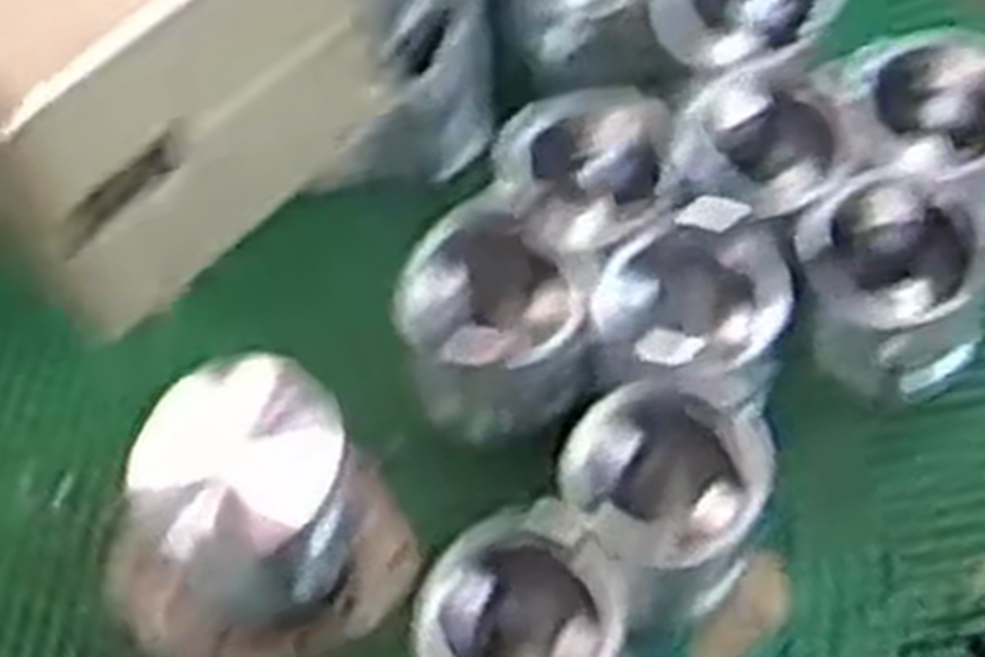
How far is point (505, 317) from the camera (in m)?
0.787
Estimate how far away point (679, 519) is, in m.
0.731
